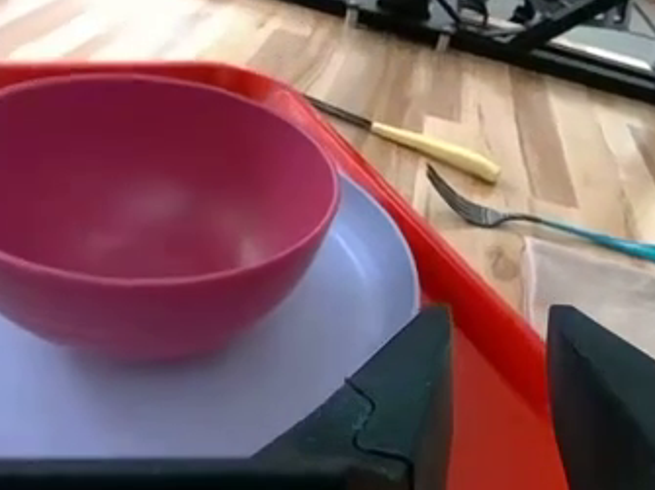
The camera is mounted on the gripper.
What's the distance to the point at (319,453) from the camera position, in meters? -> 0.062 m
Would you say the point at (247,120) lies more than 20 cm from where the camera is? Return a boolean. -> true
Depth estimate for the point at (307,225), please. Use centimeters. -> 29.6 cm
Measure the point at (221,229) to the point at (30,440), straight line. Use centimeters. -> 12.3 cm
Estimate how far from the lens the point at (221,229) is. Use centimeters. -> 33.1 cm
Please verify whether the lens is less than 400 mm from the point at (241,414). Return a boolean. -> true
